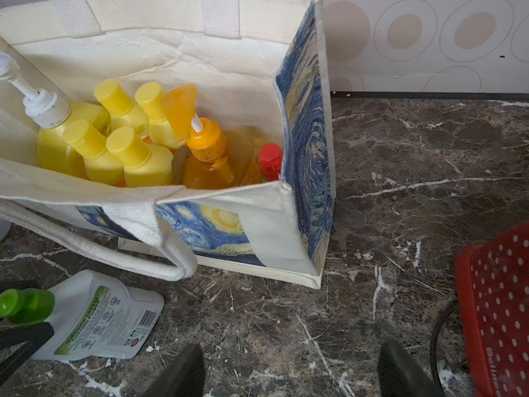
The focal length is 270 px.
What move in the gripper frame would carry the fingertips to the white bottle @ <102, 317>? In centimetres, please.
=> 22.1 centimeters to the left, then 16.1 centimeters down, then 15.8 centimeters forward
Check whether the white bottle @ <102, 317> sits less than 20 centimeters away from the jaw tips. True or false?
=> false
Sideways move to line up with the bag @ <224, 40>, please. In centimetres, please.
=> 6.1 centimeters to the left
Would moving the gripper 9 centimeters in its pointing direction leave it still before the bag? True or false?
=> true
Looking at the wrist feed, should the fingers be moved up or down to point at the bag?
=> up
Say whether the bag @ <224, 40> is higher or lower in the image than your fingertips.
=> higher
